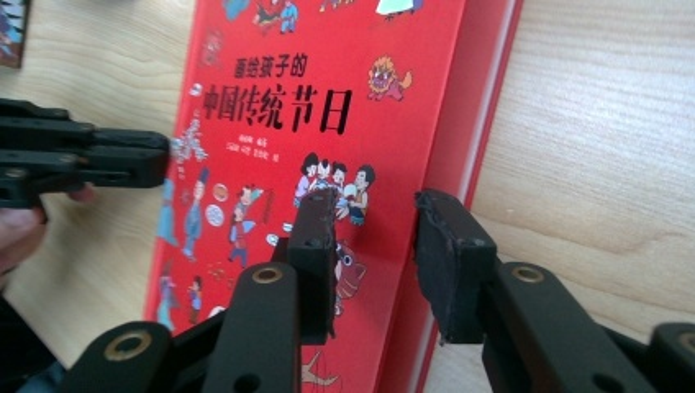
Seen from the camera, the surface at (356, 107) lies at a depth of 0.132 m.
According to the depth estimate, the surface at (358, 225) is 0.125 m from the camera.
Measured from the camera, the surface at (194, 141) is 0.202 m away.
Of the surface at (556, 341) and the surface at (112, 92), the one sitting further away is the surface at (112, 92).
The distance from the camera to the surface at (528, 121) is 0.135 m.
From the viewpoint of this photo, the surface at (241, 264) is 0.175 m away.
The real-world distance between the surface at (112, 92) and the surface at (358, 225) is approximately 0.234 m.
